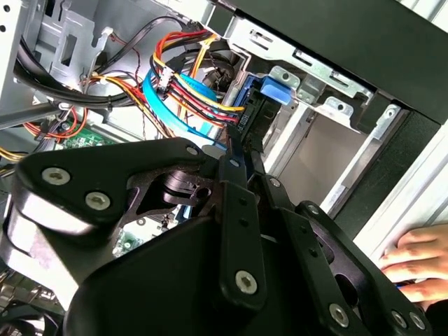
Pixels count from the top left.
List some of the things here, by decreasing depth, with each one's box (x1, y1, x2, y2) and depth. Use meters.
green circuit board: [113, 230, 144, 258], 0.352 m
green circuit board: [62, 129, 115, 149], 0.307 m
black cable: [96, 16, 186, 74], 0.271 m
black cable: [182, 58, 235, 78], 0.228 m
black cable: [14, 61, 130, 109], 0.224 m
black cable: [18, 37, 63, 88], 0.179 m
blue flat cable: [143, 71, 215, 141], 0.164 m

